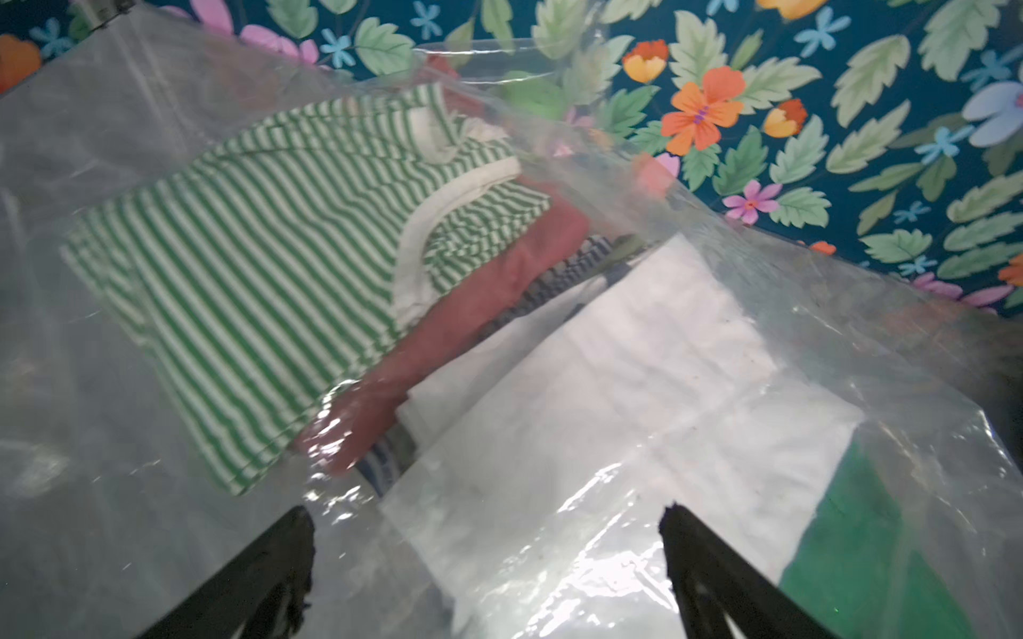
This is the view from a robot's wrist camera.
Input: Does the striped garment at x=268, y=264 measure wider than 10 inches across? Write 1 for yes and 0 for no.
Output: 0
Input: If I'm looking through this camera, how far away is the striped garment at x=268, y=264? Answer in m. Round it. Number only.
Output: 0.20
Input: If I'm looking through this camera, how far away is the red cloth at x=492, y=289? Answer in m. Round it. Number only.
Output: 0.23
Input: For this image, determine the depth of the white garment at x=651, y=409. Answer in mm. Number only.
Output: 195
